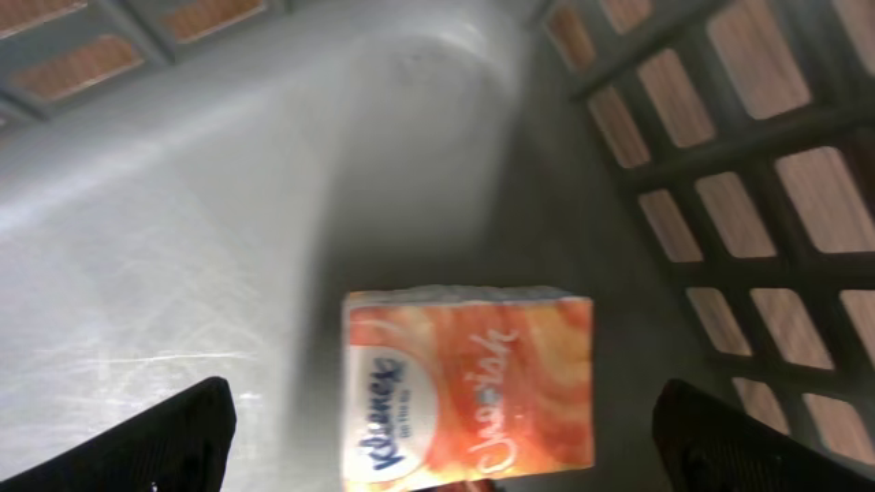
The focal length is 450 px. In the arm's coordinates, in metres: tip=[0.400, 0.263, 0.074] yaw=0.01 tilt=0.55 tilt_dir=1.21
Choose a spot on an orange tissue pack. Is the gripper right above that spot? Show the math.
Orange tissue pack: at (466, 390)
Spot straight below the gripper: (417, 377)
Offset right in the picture ≈ 0.014 m
Offset up in the picture ≈ -0.004 m
Picture right, in the arm's axes = (cos(yaw), sin(yaw)) = (cos(0.01), sin(0.01)) = (1.000, 0.010)
Picture up, in the arm's axes = (-sin(yaw), cos(yaw)) = (-0.010, 1.000)
Move = offset right * picture right + offset up * picture up = 0.014 * (1.000, 0.010) + (-0.004) * (-0.010, 1.000) = (0.014, -0.004) m
Goal = tip + move = (0.400, 0.263) + (0.014, -0.004) = (0.414, 0.259) m
Length of the move = sqrt(0.014^2 + (-0.004)^2) = 0.015 m
Lined up (within 0.02 m)? 0.015 < 0.02, so yes
